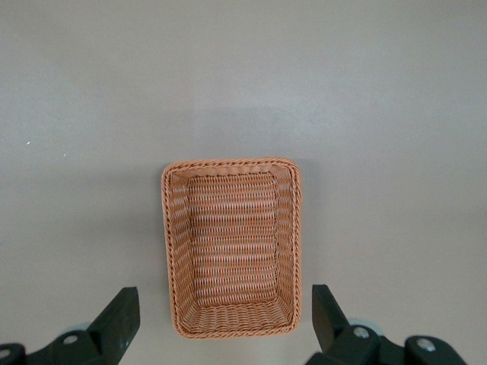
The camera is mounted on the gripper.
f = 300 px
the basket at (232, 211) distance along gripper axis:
41 centimeters
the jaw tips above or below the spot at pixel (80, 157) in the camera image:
below
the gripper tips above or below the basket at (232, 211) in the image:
below
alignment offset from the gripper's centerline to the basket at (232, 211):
left by 1 centimeter / down by 4 centimeters
